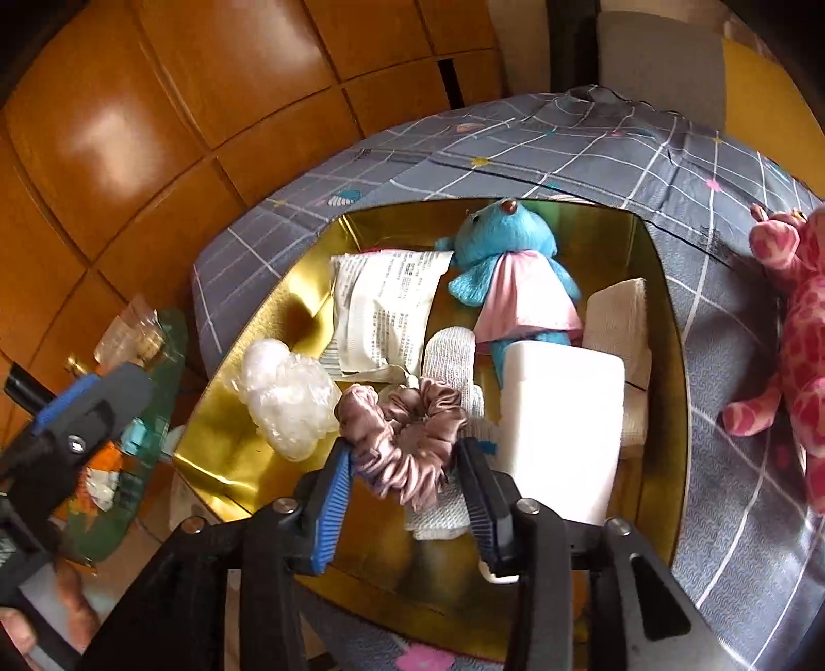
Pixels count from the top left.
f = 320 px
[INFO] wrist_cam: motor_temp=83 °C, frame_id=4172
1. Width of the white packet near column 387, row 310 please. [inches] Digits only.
2.3
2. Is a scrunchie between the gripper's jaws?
Yes, a satin one.
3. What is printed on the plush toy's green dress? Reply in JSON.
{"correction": "The plush toy's dress is pink, not green", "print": "none plainly visible"}
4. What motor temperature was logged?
The logged motor temperature was 83 °C.
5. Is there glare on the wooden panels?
Yes, bright light reflects off the glossy orange-brown panels.
